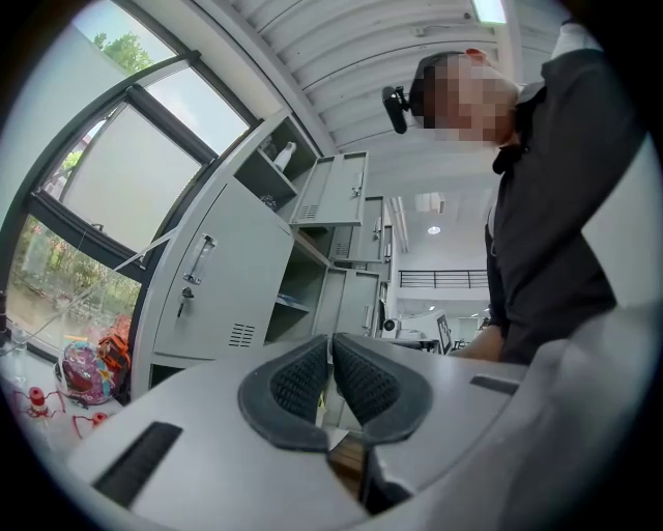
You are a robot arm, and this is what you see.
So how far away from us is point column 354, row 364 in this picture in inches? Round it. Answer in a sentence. Relative to the camera, point column 354, row 364 sits at a depth of 3 in.
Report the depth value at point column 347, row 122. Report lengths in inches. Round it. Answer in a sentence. From where the picture was taken, point column 347, row 122 is about 51 in away.
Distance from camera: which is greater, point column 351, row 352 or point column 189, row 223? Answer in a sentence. Depth comparison of point column 351, row 352 and point column 189, row 223: the farther is point column 189, row 223.
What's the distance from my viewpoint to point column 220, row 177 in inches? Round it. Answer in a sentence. The range from the camera to point column 220, row 177 is 12 in.
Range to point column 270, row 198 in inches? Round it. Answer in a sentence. From where the picture was taken, point column 270, row 198 is about 19 in away.
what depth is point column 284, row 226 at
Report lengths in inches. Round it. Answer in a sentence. The z-distance from the camera to point column 284, row 226 is 20 in.
